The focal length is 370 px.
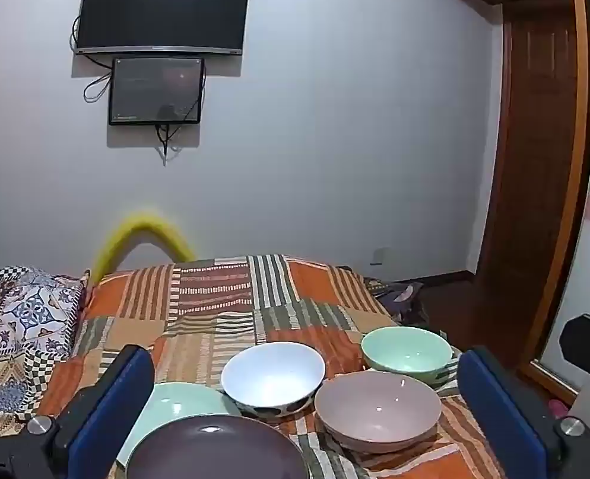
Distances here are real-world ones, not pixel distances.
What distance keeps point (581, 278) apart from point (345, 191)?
124.2cm

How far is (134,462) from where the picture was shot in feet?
1.028

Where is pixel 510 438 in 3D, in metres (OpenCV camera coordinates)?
(0.053, 0.049, 0.069)

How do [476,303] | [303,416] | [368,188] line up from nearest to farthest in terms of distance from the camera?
[303,416]
[368,188]
[476,303]

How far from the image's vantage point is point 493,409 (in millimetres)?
81

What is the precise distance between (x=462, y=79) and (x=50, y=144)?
230.8cm

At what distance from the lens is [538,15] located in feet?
5.234

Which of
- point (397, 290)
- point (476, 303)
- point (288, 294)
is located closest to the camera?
point (288, 294)

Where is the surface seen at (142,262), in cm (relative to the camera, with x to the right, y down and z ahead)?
(-70.5, 10.4, 158.6)

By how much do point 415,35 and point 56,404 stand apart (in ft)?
7.322

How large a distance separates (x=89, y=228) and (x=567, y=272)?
2.058 metres

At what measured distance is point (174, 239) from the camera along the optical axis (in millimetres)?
1600

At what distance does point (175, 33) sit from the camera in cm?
129.0

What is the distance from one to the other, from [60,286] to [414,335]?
32.32 inches

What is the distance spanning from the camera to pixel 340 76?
1.694m

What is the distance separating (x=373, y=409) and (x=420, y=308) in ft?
4.895

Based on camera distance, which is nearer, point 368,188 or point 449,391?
point 449,391

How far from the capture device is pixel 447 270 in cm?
241.7

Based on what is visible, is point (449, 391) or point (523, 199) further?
point (523, 199)

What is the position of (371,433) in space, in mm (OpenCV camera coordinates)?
(96, 250, 415)

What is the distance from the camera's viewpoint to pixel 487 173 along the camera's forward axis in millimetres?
2225

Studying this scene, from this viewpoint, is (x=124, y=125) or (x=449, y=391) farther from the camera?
(x=124, y=125)

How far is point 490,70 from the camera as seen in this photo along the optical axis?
2.059m
